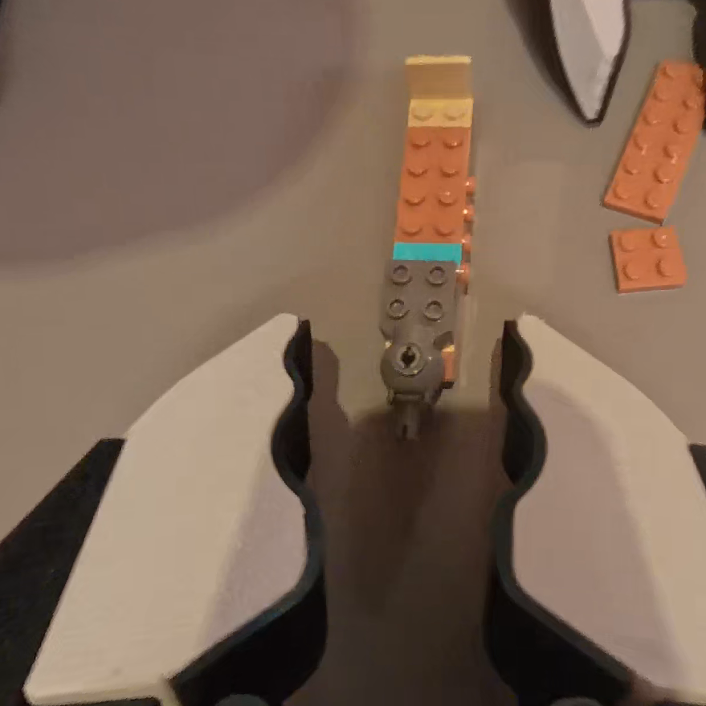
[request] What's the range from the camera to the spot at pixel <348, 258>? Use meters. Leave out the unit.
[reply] 0.18
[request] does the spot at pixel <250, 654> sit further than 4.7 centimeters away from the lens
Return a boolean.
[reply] true
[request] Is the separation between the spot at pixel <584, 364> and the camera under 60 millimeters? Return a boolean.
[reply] false
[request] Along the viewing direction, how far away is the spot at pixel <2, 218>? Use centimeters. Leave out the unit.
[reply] 21
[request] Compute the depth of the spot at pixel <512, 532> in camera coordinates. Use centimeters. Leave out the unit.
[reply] 8
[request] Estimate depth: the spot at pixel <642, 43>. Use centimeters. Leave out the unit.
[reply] 18
